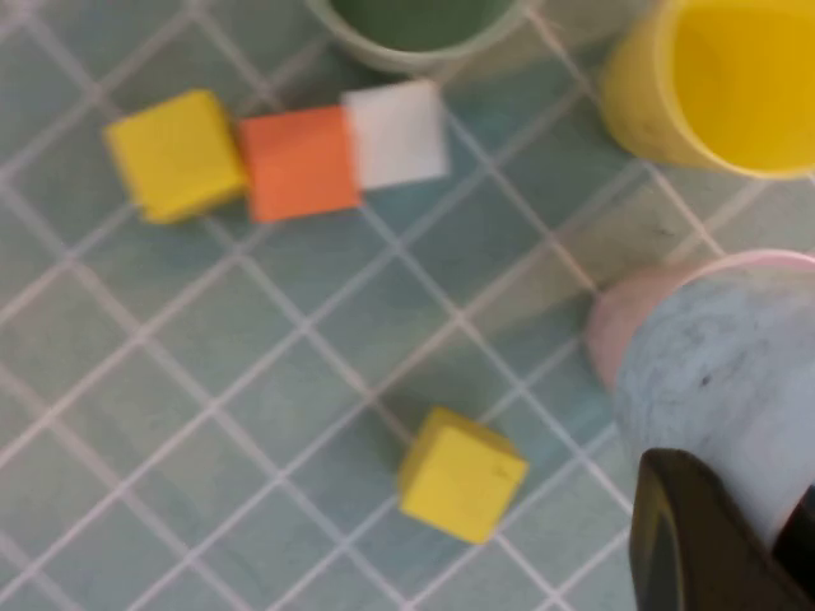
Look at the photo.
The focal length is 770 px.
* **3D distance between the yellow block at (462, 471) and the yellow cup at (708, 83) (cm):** 18.0
